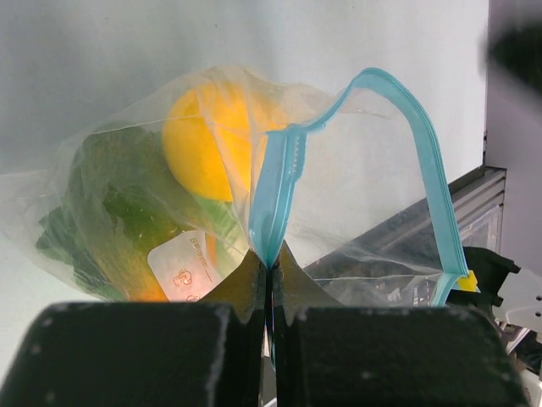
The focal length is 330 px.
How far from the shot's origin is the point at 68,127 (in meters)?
0.256

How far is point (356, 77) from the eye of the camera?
0.393 metres

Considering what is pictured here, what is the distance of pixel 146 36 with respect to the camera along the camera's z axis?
0.890 feet

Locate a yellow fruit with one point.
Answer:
(199, 144)

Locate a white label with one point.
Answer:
[190,267]

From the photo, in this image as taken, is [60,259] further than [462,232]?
No

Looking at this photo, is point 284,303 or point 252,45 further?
point 252,45

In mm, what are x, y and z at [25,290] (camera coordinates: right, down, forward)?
(-197, 72, 262)

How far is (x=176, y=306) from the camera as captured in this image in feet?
0.114

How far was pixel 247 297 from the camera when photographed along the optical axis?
8.3 centimetres

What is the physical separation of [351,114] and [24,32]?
33.1cm

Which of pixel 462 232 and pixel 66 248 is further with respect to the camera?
pixel 462 232

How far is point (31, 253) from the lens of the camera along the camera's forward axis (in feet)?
0.856

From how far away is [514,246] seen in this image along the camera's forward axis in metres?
0.705

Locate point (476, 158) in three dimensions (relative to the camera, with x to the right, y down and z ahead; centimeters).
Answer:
(37.2, -7.5, 60.1)

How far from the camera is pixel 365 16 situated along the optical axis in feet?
1.281

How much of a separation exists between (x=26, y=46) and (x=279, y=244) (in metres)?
0.242

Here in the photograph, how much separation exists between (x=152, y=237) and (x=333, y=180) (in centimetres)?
24.3

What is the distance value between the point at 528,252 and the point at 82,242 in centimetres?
81.2
